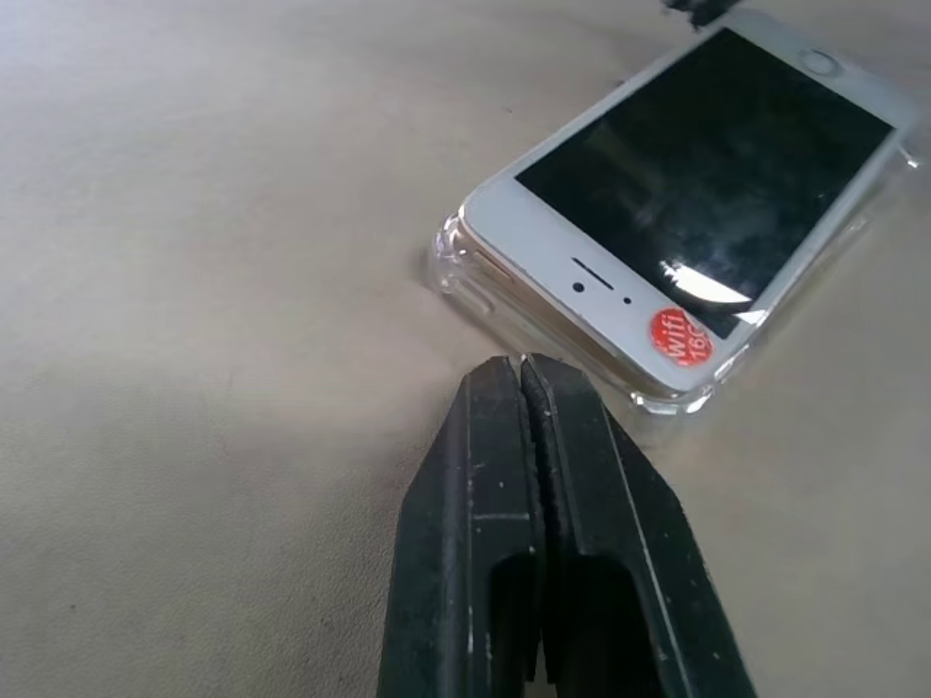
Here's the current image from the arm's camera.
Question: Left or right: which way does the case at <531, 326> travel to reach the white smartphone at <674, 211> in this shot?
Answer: Right

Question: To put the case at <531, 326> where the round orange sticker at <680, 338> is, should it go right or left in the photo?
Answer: Right

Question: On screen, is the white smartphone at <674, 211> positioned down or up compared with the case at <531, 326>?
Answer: Up

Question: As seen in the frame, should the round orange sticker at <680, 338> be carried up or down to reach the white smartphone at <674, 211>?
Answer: Up

